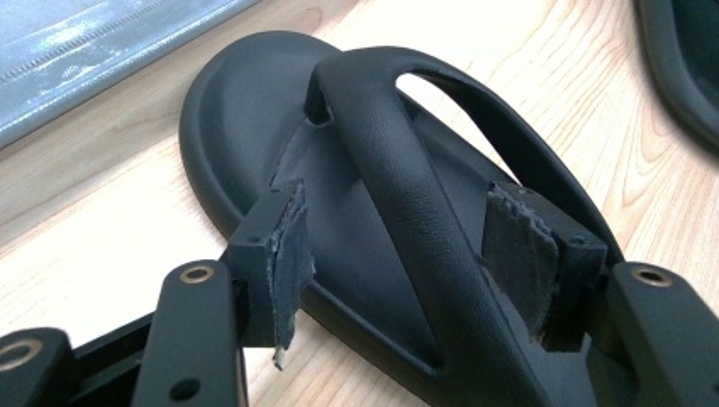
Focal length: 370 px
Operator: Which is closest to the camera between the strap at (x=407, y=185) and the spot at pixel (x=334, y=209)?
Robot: the strap at (x=407, y=185)
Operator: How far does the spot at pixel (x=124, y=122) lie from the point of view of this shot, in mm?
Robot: approx. 173 mm
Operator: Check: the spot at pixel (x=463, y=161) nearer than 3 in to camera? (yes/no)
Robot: no
